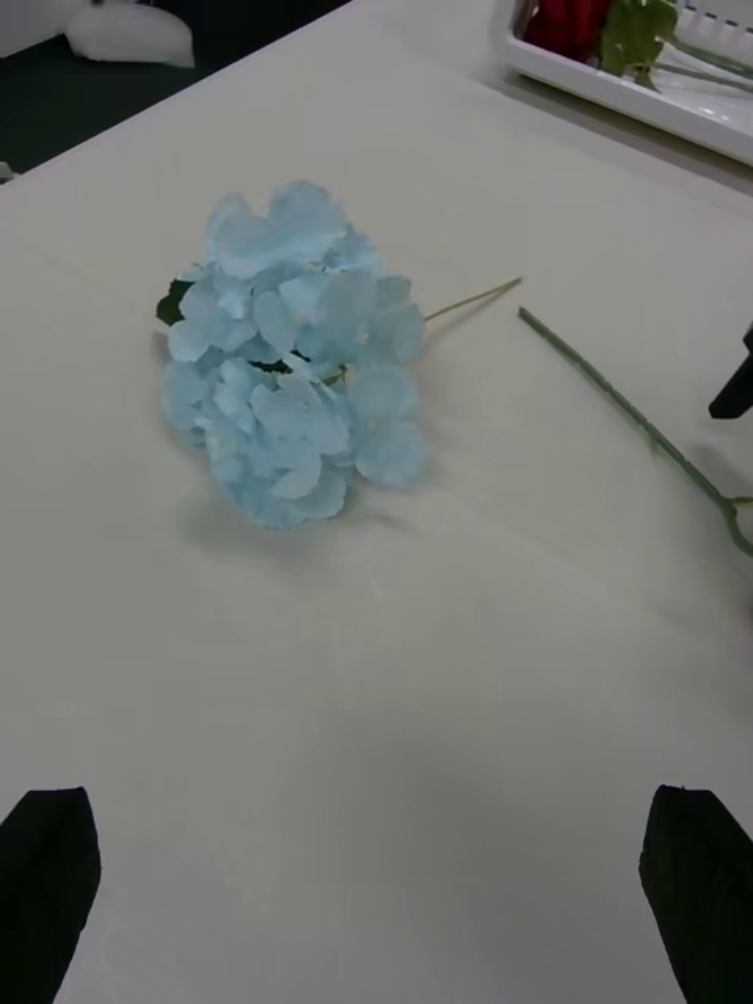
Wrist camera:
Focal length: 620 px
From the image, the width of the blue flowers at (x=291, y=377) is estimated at thirteen centimetres.
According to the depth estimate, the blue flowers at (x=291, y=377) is twenty-eight centimetres from the camera.
